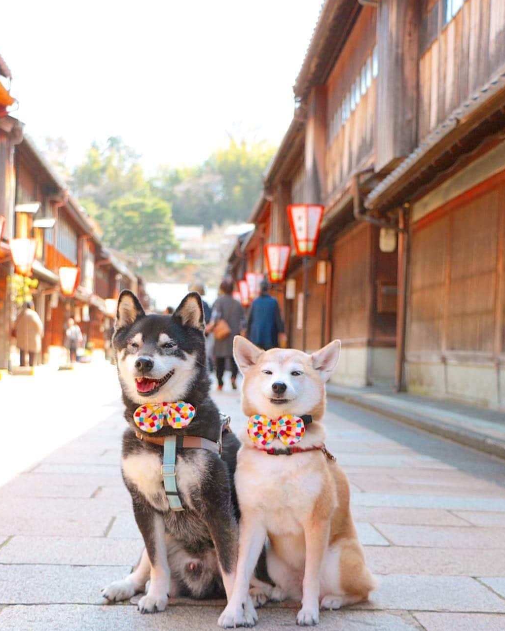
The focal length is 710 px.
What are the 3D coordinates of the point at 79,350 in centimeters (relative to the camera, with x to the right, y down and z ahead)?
(-823, 166, 3361)

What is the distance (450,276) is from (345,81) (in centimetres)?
804

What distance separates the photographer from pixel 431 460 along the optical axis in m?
7.40

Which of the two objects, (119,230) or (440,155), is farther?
(119,230)

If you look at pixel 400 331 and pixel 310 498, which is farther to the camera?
pixel 400 331

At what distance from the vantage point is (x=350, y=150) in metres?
17.1

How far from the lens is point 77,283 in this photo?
2530 cm

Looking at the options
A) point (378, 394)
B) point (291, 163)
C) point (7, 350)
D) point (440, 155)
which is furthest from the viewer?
point (291, 163)

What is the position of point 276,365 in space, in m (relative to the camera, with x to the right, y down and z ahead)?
(0.11, 0.21, 3.04)

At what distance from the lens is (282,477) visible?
9.57ft

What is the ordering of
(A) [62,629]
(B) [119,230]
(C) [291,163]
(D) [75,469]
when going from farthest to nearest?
1. (B) [119,230]
2. (C) [291,163]
3. (D) [75,469]
4. (A) [62,629]

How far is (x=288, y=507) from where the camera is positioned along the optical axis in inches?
115

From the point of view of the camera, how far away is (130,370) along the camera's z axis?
2996 millimetres

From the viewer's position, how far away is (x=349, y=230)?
18.1 meters

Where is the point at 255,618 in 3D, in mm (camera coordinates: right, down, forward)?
(11, 1260, 2935)

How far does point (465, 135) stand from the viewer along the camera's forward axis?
9.04 m

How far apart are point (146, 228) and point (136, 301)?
229 ft

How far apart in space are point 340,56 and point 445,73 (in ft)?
25.3

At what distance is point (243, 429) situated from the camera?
3.30 m

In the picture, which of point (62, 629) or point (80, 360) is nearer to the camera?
point (62, 629)

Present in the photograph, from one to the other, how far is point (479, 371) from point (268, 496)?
27.0 ft

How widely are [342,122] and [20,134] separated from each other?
353 inches

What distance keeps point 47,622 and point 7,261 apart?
18302 mm
